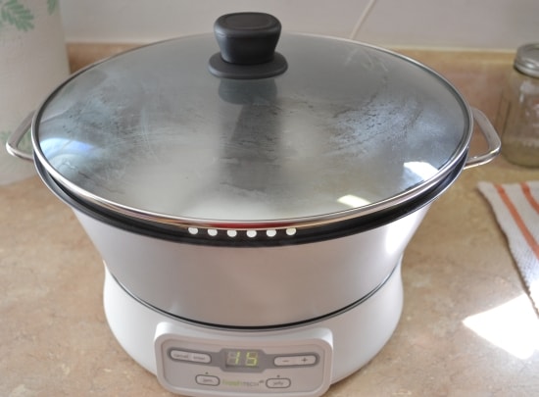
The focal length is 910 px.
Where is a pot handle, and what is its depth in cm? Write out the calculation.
Location: (488, 138)
Edge pixels: (482, 112), (482, 164)
Span in pixels = 164 − 112 = 52 px
Real span ≈ 3.7 cm
Depth = focal length × real span ÷ span in pixels = 910 × 3.7 ÷ 52 = 64.8 cm
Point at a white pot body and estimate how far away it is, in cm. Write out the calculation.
Location: (253, 272)
Edge pixels: (112, 272), (394, 267)
Span in pixels = √((394 − 112)² + (272 − 267)²) = 282 px
Real span ≈ 18.1 cm
Depth = focal length × real span ÷ span in pixels = 910 × 18.1 ÷ 282 = 58.4 cm
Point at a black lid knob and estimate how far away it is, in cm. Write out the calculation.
Location: (247, 46)
Edge pixels: (210, 59), (276, 44)
Span in pixels = √((276 − 210)² + (59 − 44)²) = 68 px
Real span ≈ 4.9 cm
Depth = focal length × real span ÷ span in pixels = 910 × 4.9 ÷ 68 = 65.6 cm
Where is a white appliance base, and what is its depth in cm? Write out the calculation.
Location: (341, 326)
Edge pixels: (112, 329), (394, 329)
Span in pixels = 394 − 112 = 282 px
Real span ≈ 20.3 cm
Depth = focal length × real span ÷ span in pixels = 910 × 20.3 ÷ 282 = 65.5 cm
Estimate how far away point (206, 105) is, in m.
0.633
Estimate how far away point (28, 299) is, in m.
0.731
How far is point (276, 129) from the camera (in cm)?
60.7
